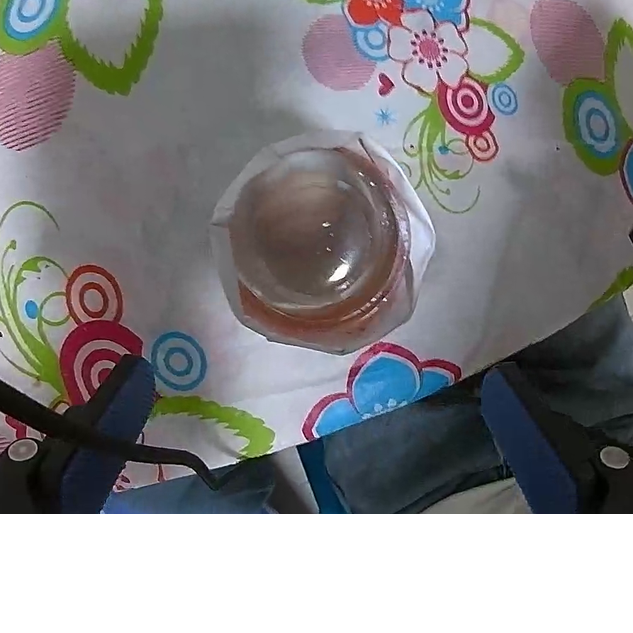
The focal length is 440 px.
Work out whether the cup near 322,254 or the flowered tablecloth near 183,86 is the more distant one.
the flowered tablecloth
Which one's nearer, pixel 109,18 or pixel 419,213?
pixel 419,213
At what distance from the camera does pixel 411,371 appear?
199 millimetres
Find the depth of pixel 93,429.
77 millimetres
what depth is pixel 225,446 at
195 millimetres
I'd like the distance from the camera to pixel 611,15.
194 millimetres
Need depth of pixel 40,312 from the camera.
181 millimetres
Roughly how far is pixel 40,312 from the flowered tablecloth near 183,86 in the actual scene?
129 millimetres
